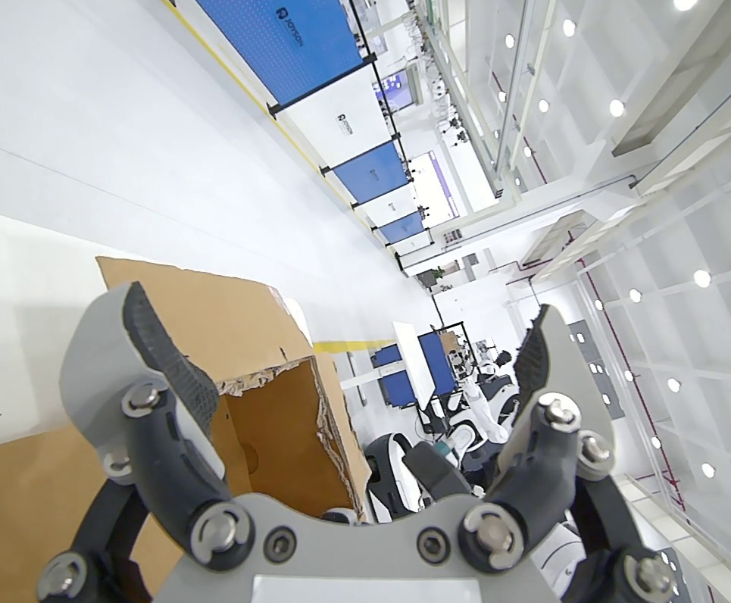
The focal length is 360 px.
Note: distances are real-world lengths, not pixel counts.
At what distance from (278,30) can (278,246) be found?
6.040 feet

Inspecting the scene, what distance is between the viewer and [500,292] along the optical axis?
7.661 metres

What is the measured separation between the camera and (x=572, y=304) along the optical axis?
25.545 ft

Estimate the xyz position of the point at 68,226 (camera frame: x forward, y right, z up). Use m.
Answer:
(1.070, -0.927, 0.232)

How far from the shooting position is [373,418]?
3263 mm

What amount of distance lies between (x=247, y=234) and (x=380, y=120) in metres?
2.931

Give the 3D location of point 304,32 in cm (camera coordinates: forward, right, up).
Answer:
(294.8, -52.0, 228.5)

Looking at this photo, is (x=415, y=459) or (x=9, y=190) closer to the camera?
(x=415, y=459)

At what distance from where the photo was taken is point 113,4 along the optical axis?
5.578 feet

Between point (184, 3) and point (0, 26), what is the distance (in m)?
1.915

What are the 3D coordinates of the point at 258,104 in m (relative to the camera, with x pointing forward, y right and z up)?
(3.418, -1.038, 1.918)

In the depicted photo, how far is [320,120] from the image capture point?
13.516 ft

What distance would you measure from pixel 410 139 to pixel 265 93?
12.181 ft

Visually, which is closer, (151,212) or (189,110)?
(151,212)

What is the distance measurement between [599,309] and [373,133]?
617.1cm

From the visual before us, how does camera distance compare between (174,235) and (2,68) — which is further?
(174,235)

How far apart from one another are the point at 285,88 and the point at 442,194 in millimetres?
4137

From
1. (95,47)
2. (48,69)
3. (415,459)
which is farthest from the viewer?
(95,47)

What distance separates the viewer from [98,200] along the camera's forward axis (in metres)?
1.220

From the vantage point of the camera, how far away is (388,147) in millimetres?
4796

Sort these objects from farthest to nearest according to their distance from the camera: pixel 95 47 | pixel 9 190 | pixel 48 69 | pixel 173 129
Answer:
pixel 173 129 → pixel 95 47 → pixel 48 69 → pixel 9 190

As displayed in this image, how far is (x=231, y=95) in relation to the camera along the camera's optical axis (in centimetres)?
284.2

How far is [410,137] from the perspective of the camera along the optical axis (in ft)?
21.930
